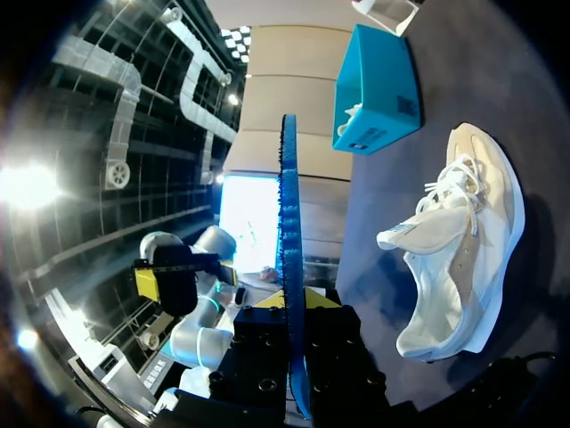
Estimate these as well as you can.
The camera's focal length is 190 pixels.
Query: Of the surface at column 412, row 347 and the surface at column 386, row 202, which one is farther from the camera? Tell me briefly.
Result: The farther one is the surface at column 386, row 202.
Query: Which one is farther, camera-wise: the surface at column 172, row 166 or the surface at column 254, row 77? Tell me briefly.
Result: The surface at column 172, row 166 is the farther one.
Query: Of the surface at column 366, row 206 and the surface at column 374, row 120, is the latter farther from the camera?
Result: Nope.
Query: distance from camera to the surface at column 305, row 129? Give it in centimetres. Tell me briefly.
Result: I'd say 212.8 centimetres.
